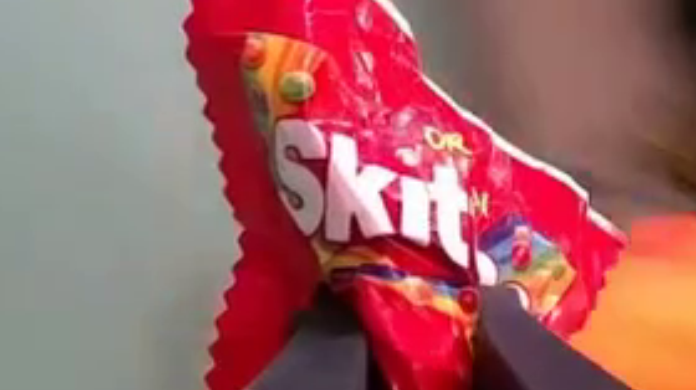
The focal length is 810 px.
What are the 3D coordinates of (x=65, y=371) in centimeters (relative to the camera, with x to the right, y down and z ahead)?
(-7.6, 4.7, 21.7)

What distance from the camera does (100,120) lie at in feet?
0.742

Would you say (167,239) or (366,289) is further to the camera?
(167,239)

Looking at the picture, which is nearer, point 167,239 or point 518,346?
point 518,346

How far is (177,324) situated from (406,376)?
163 mm

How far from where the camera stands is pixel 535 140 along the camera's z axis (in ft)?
1.203

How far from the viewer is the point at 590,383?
0.078 meters

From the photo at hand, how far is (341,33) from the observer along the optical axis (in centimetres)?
10.4

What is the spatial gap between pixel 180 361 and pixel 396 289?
16.1 centimetres

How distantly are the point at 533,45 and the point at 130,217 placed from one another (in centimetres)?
21.3

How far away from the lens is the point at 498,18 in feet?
1.151

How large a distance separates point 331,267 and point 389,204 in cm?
1.0

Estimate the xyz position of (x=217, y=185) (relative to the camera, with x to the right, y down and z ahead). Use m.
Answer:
(-0.040, -0.003, 0.251)

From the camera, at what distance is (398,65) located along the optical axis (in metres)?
0.108

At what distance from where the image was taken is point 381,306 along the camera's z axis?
0.301 ft

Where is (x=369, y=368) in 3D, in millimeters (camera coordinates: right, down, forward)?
(2, 19, 89)

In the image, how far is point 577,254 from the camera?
120 mm

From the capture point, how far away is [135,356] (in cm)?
23.1

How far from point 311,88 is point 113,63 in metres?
0.144

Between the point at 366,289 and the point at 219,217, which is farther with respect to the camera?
the point at 219,217
